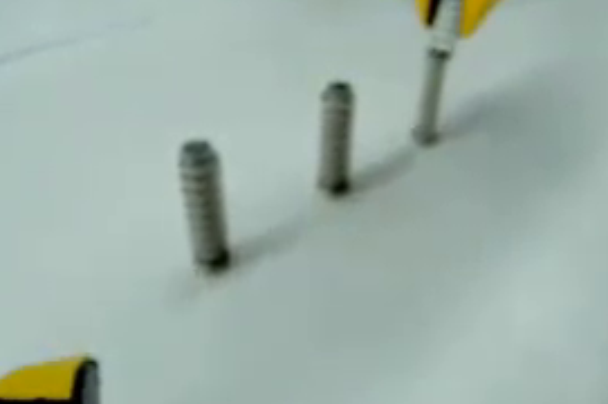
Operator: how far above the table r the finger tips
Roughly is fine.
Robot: About 39 millimetres.
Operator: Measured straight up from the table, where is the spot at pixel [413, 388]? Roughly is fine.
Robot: About 0 millimetres.
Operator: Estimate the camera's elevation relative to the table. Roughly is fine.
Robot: About 149 millimetres.
